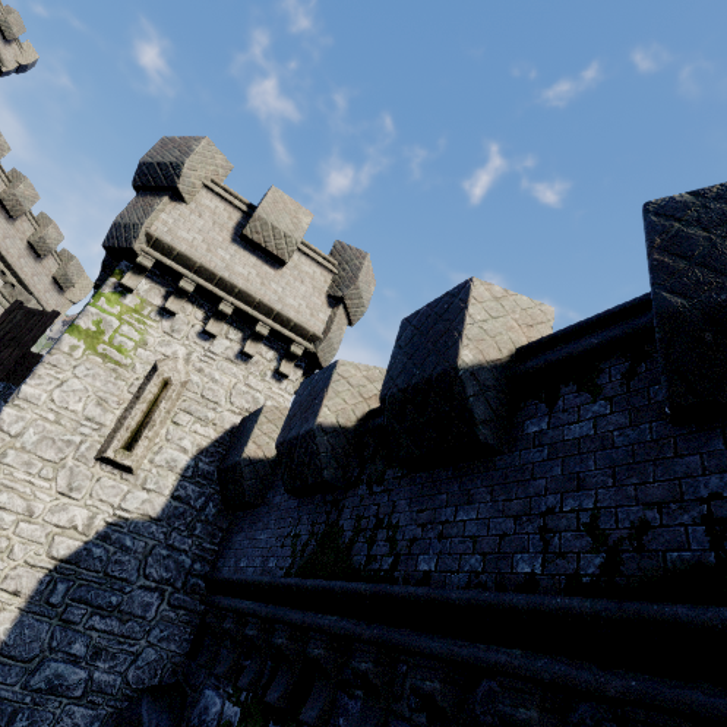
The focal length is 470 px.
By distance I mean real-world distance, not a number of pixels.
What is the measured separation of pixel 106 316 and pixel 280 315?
149 inches

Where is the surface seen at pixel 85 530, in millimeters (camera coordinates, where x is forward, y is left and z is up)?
(8913, 4972, -2949)

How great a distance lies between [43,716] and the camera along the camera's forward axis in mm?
7969

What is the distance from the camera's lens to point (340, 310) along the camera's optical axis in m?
12.9

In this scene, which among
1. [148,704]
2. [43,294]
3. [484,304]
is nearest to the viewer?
[484,304]

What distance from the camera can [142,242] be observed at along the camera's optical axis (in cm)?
1058

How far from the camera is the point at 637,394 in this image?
360 centimetres

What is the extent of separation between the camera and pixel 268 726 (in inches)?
254

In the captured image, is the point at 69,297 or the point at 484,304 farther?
the point at 69,297

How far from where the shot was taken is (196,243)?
1124cm

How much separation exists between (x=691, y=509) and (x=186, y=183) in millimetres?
11705

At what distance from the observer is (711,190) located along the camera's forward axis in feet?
11.5

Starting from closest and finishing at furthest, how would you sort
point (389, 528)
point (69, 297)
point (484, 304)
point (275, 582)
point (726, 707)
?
point (726, 707) → point (484, 304) → point (389, 528) → point (275, 582) → point (69, 297)

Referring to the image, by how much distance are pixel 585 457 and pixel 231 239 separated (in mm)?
10325

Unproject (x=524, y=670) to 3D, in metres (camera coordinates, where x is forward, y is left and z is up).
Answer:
(3.43, -1.14, -2.16)

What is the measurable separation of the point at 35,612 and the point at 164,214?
807cm

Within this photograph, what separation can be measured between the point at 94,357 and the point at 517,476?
8876 millimetres

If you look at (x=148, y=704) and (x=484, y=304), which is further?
(x=148, y=704)

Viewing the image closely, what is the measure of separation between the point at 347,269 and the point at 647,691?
11696mm

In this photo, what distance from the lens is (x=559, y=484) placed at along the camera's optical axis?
3.82 m

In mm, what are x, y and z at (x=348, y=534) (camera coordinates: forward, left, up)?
(6111, 175, -2136)

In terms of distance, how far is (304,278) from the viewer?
12693mm

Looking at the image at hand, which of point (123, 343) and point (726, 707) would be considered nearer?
point (726, 707)
